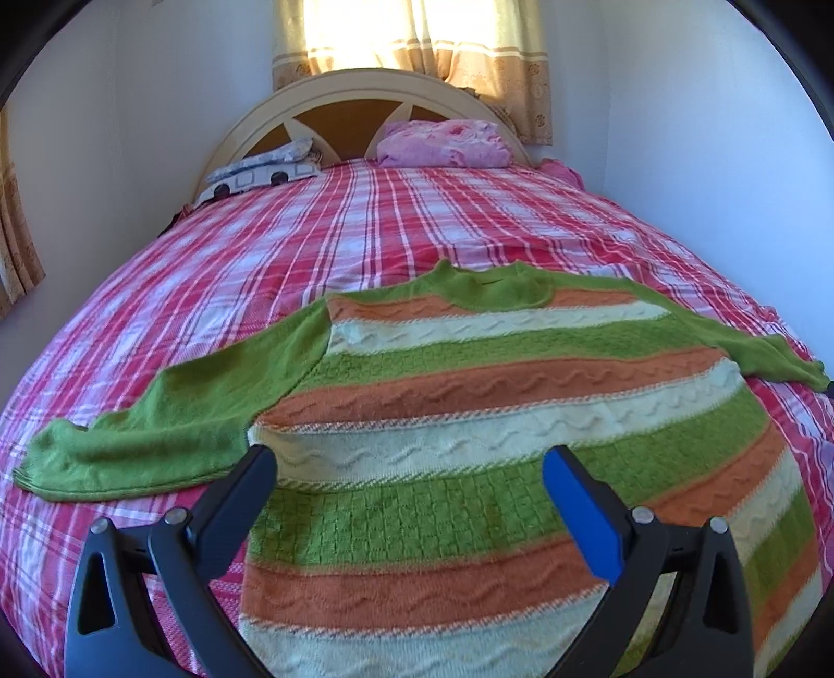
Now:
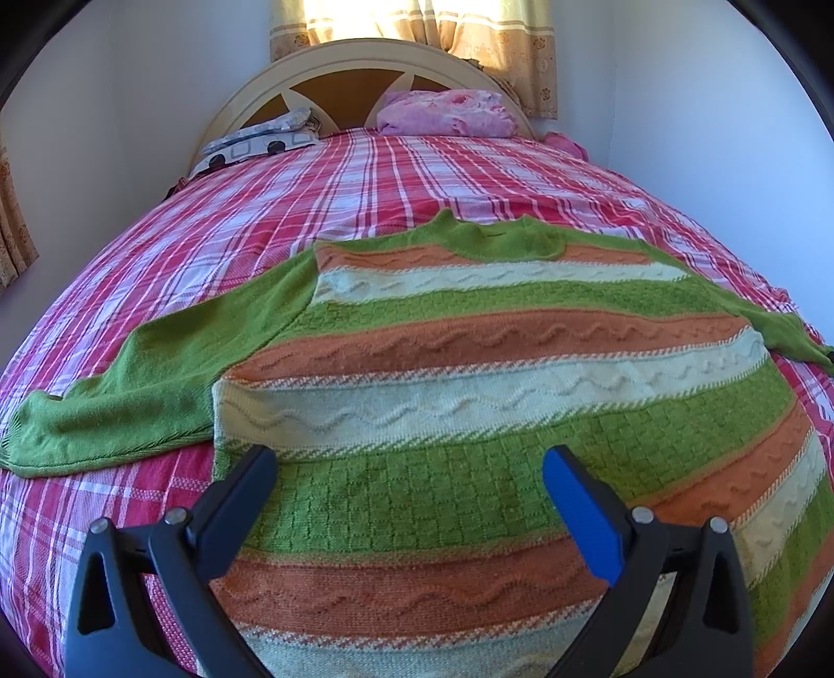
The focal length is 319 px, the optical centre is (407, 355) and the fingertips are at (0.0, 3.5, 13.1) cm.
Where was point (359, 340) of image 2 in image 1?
[372, 391]
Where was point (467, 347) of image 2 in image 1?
[462, 396]
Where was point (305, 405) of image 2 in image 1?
[328, 446]
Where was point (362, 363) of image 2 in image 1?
[375, 412]
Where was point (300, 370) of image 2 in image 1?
[323, 417]
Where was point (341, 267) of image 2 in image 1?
[351, 319]
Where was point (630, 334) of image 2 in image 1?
[606, 377]
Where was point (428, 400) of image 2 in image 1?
[430, 441]
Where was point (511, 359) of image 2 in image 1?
[499, 405]
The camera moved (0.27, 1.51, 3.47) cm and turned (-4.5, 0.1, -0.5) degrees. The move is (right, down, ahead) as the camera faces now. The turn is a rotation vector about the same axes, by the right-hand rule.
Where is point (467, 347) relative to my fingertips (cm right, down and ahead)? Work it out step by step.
In image 1: (462, 396)
Lens distortion: too large to triangulate
Depth ≈ 16.3 cm
Right of the camera = (x - centre x) × depth / focal length = (467 - 407) × 16.3 / 319 = 3.1 cm
Down from the camera = (y - centre y) × depth / focal length = (347 - 355) × 16.3 / 319 = -0.4 cm
From the fingertips = (right, down, depth) - fingertips = (3.1, -0.4, 16.3) - (0.0, 3.5, 13.1) = (3.1, -3.9, 3.2) cm
Between the fingers? no
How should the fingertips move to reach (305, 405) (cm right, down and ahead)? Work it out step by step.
In image 1: (328, 446)
Lens distortion: small
Corrected for the turn = (328, 446) rotated by (4.5, -0.1, 0.5) degrees = (328, 419)
Parallax in x = 328 - 305 = 23 px
Pixels from centre = 328 - 407 = -79 px
Depth = (focal length × move right - pixels from centre × move ahead) / parallax = (319 × 0.27 - (-79) × 3.47) / 23 = (86.13 - (-274.13)) / 23 = 360.26 / 23 = 15.7 cm
Right of the camera ≈ -5.3 cm
Down from the camera ≈ 2.6 cm
From the fingertips = (right, down, depth) - fingertips = (-5.3, 2.6, 15.7) - (0.0, 3.5, 13.1) = (-5.3, -0.9, 2.6) cm
Between the fingers? no
